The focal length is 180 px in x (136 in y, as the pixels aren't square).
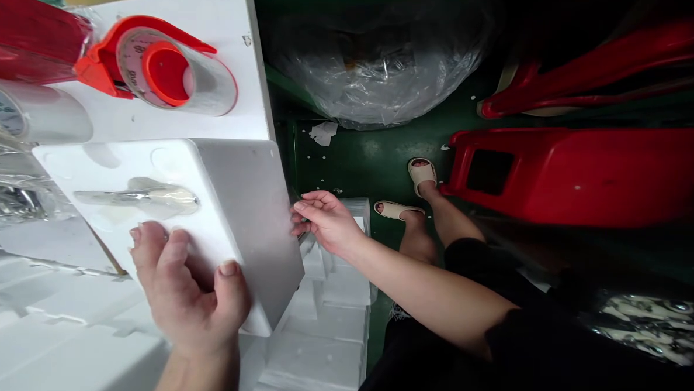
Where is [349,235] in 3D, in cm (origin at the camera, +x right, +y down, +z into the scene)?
(0.4, 7.5, 25.9)

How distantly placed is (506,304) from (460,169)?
0.704 meters

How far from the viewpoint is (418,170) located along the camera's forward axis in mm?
887

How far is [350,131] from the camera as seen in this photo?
92.1cm

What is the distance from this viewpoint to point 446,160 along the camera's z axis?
0.906m

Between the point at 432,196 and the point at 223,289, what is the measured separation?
32.73 inches

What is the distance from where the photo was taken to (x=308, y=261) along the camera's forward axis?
834 mm

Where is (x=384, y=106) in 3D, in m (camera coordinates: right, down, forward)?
(0.114, -0.356, 0.543)

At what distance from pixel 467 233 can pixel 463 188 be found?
269 millimetres

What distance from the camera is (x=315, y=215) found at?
0.258 m

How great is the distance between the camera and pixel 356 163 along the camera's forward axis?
986 millimetres

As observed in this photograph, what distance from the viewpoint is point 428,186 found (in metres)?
0.859

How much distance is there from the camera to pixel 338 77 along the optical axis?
1.331 ft

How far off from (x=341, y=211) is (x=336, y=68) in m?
0.421

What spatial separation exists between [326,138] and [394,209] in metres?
0.622

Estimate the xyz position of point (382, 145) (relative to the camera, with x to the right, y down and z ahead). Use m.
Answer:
(0.180, -0.341, 0.931)

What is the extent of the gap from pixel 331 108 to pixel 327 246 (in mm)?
505

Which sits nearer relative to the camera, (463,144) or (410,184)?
(463,144)

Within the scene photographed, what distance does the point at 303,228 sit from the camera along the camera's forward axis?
0.302 meters
